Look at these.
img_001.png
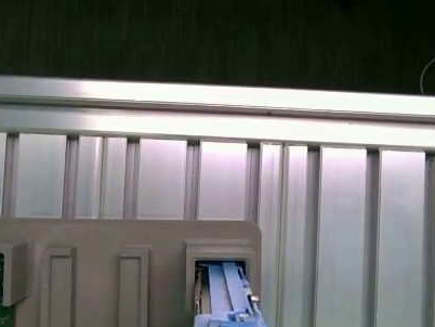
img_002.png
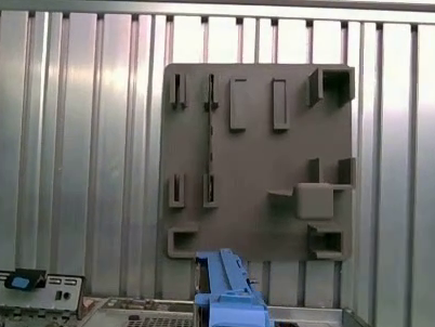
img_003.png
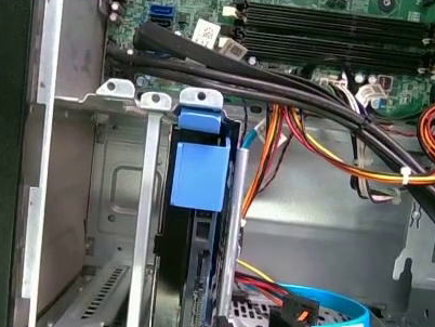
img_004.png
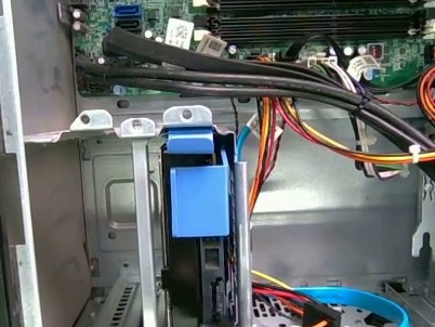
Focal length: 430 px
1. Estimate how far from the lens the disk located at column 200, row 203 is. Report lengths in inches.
6.1 in.
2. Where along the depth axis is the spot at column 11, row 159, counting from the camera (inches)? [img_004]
5.6 in.
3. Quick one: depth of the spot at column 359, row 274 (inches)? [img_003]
13.3 in.
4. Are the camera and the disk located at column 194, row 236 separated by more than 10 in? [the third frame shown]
No.
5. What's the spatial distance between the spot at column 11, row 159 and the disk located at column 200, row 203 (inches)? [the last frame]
2.6 in.
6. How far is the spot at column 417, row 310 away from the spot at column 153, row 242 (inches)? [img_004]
8.6 in.
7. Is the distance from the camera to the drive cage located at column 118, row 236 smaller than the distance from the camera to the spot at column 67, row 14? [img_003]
No.
